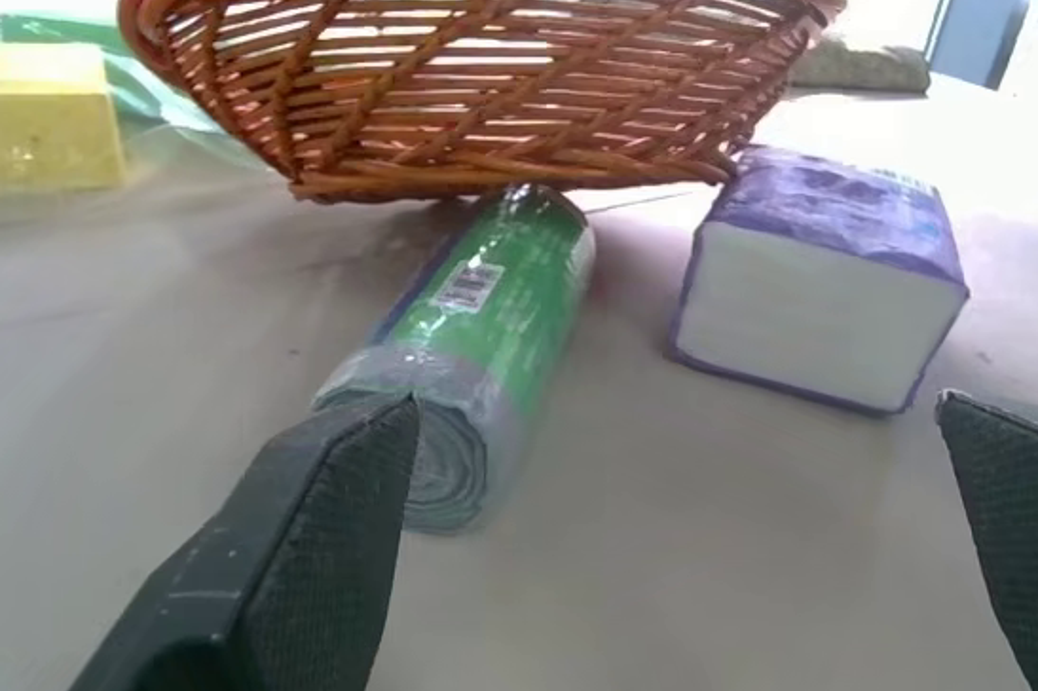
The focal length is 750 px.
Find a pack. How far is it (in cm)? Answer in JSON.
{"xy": [822, 280], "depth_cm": 24.2}
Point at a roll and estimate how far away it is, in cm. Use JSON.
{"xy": [465, 346], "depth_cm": 18.3}
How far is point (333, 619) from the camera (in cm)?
7.2
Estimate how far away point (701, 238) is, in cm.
24.7
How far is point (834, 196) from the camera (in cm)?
26.7
